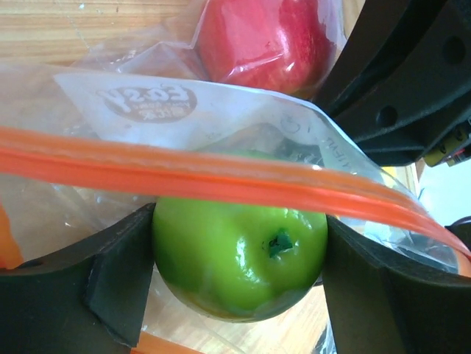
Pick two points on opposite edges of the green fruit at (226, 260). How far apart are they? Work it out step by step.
Physical size ≈ 6.7 cm
Edge pixels: (154, 254), (320, 270)
Size in the image = √((320 − 154)² + (270 − 254)²) = 167 px
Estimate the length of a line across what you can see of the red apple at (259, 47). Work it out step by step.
Physical size ≈ 8.4 cm
Edge pixels: (197, 47), (335, 47)
Size in the image = 335 − 197 = 138 px
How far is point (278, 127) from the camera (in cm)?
11.1
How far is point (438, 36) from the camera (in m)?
0.08
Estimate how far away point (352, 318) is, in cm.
9.9
